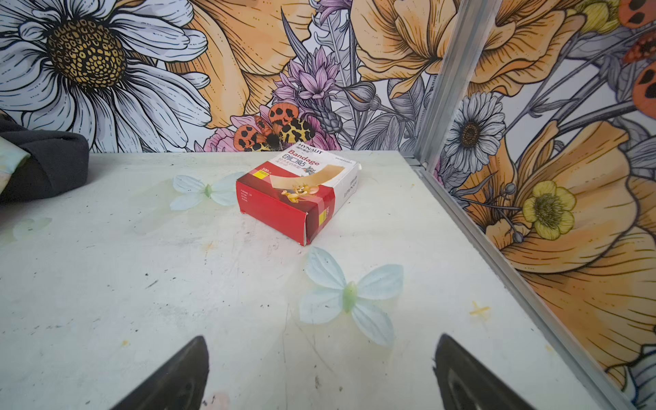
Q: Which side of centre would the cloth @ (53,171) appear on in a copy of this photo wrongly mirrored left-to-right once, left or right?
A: right
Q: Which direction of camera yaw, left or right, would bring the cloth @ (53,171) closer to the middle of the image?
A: left
